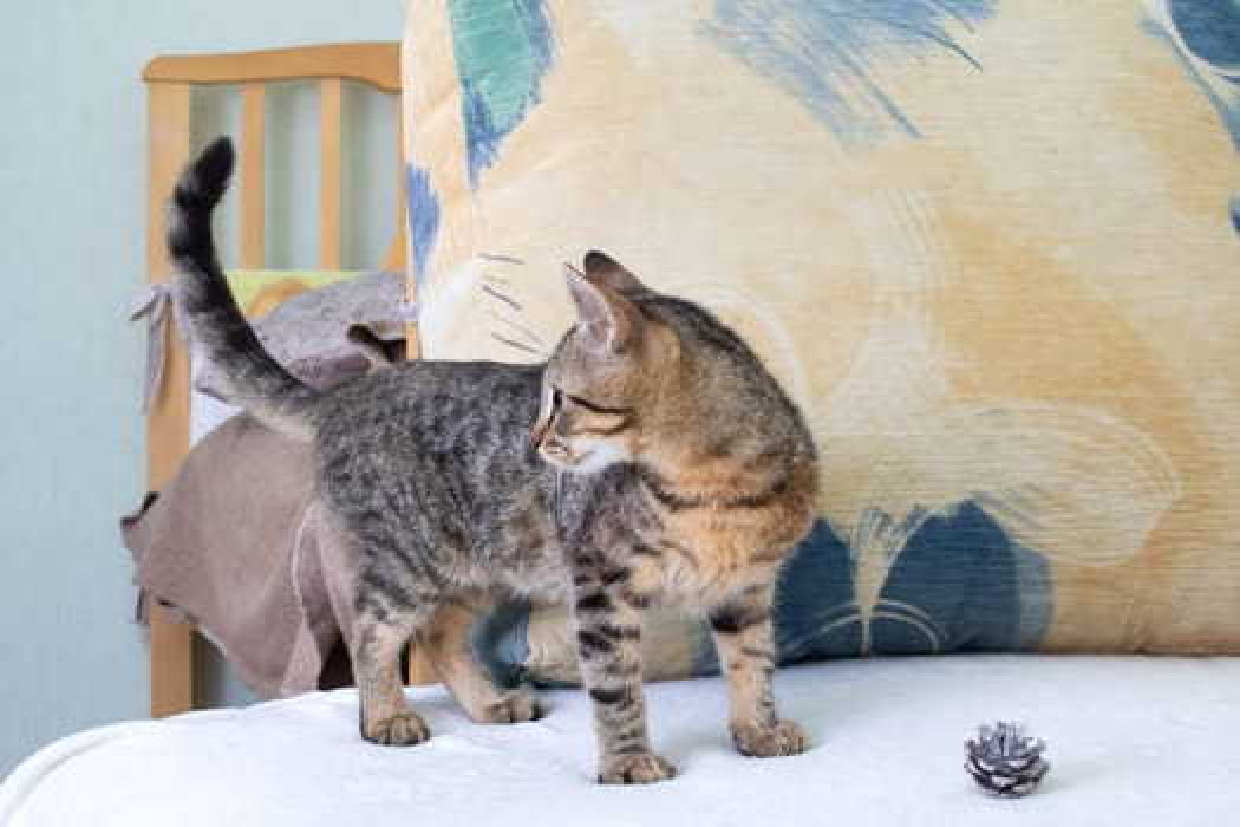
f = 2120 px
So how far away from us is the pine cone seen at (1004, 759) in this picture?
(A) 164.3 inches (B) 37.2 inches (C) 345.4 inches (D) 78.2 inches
B
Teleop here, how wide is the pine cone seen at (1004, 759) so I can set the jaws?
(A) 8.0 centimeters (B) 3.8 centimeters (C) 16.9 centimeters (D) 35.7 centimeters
B
